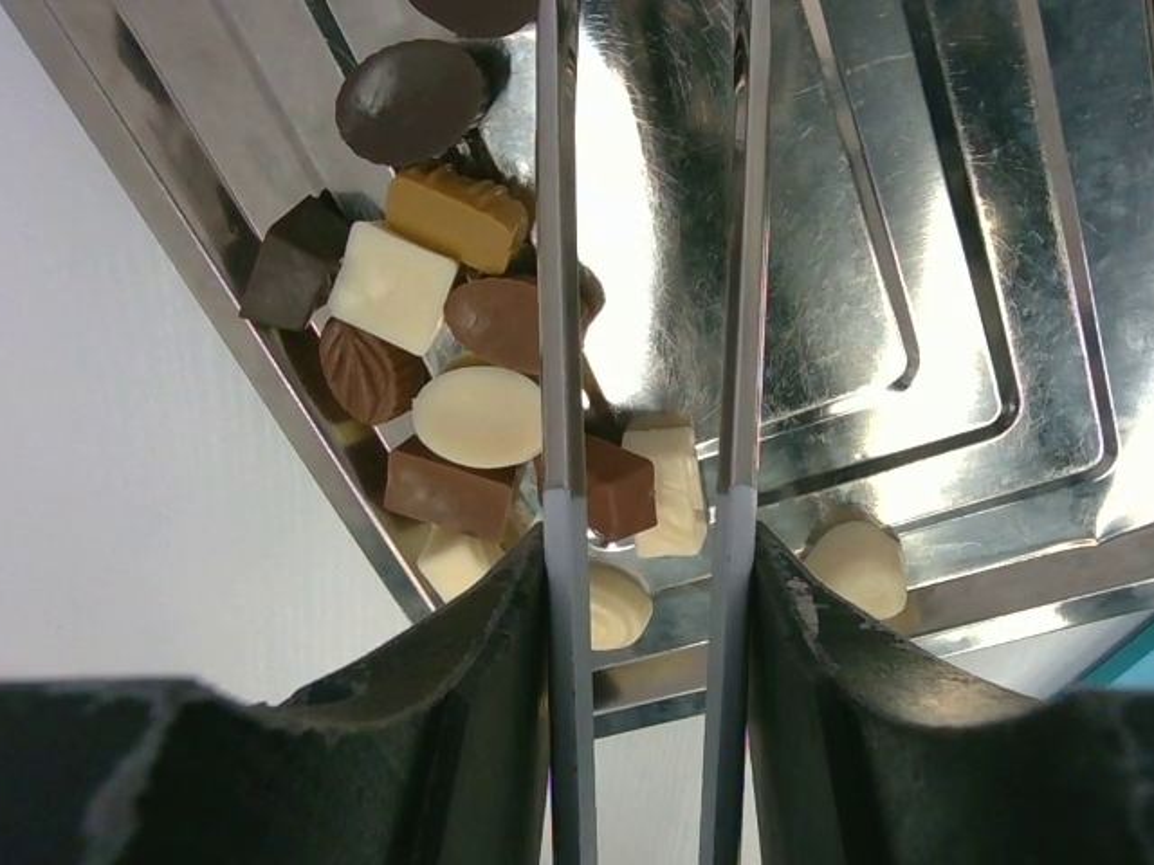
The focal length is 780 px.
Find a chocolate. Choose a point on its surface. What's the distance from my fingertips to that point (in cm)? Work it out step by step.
Where the fingertips would meet: pixel (651, 532), depth ≈ 14.9 cm
Chocolate: pixel (296, 265), depth ≈ 18.7 cm
Forward = object depth - fingertip depth = 18.7 - 14.9 = 3.8 cm
Right of the fingertips ≈ -8.6 cm
Down from the fingertips ≈ -5.9 cm
Distance = √(forward² + right² + down²) = √(3.8² + (-8.6)² + (-5.9)²) = 11.1 cm
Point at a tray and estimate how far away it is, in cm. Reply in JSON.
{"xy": [1034, 397], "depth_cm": 21.0}
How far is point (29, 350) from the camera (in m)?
0.23
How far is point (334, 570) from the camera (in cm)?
26.0
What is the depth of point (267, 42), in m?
0.19
